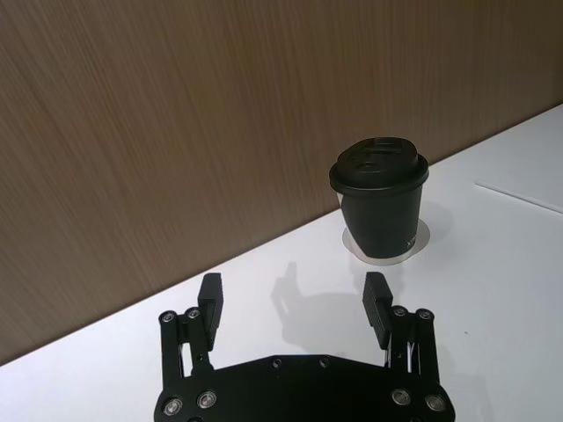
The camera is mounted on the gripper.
length estimate for the cup (centimeters): 11.5
width across the cup (centimeters): 7.8
distance from camera to the cup (centimeters): 29.3
